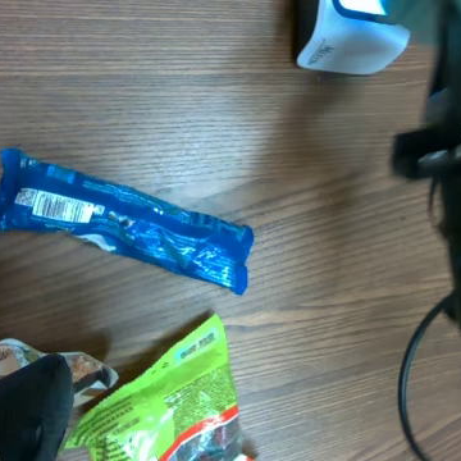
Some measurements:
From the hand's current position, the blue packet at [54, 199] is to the left.
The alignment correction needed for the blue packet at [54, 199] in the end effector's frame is 6.3 in to the left and 1.3 in down.
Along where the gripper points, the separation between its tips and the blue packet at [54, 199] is 7.7 in.
